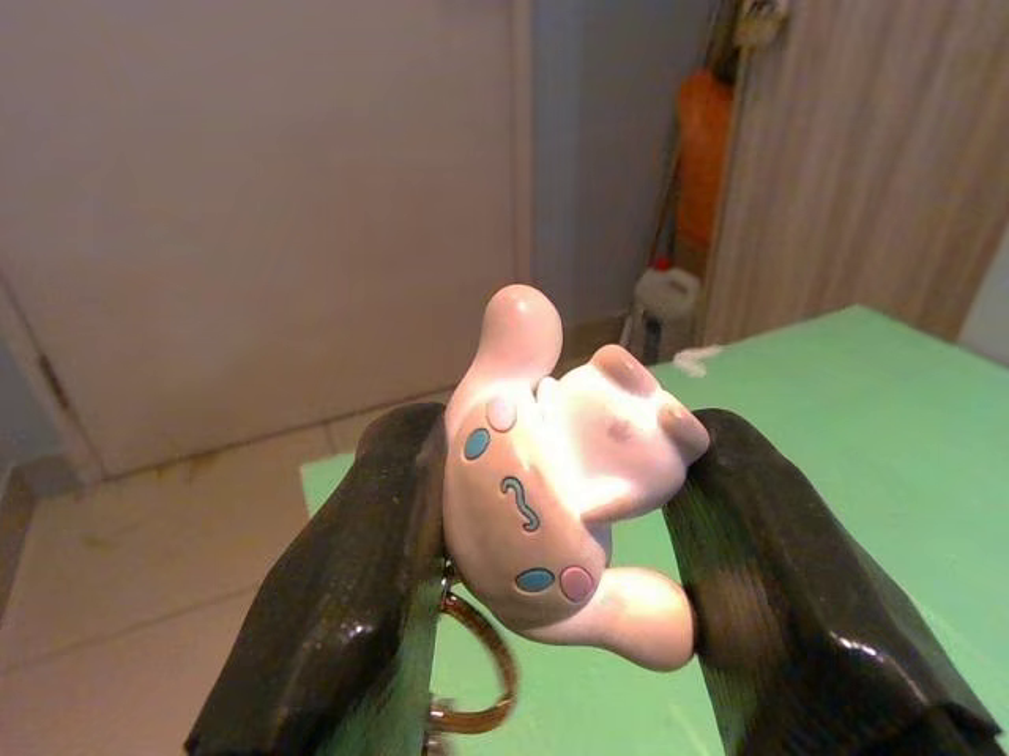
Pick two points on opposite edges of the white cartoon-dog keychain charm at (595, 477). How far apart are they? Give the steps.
Real size ~ 2.9 cm
Edge pixels: (445, 467), (681, 484)
Apparent size = sqrt((681 - 445)**2 + (484 - 467)**2) = 237 px
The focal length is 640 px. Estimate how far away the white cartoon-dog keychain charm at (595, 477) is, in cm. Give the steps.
Depth = focal length * real size / apparent size = 640 * 2.9 / 237 = 7.8 cm
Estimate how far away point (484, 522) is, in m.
0.074
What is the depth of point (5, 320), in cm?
91.0
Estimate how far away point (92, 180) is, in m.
0.871
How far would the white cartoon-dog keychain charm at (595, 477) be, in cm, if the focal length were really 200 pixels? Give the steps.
Depth = focal length * real size / apparent size = 200 * 2.9 / 237 = 2.4 cm
